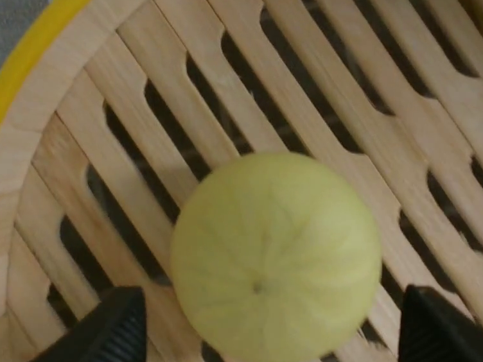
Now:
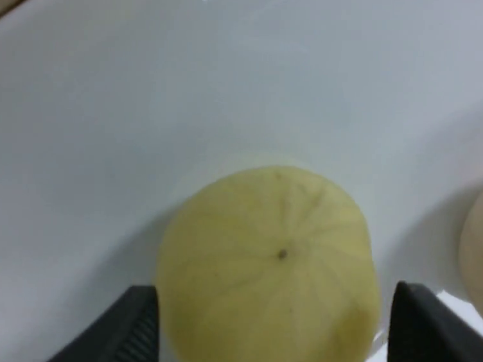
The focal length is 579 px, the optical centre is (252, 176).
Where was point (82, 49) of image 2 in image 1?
out of view
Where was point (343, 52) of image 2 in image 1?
out of view
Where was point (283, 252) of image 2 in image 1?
moved
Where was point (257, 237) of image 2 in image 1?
moved
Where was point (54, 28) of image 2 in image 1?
out of view
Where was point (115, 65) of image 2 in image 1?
out of view
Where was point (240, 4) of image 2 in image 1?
out of view
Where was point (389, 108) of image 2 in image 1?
out of view
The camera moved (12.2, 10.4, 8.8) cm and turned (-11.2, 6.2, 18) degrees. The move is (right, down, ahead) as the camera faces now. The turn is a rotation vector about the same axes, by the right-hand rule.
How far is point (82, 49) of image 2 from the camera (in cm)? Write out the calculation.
Same point in image 1: out of view, so can't triangulate
Depth by eye: about 13.2 cm
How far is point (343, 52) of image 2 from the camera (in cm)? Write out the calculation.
Same point in image 1: out of view, so can't triangulate
Depth by eye: about 14.9 cm
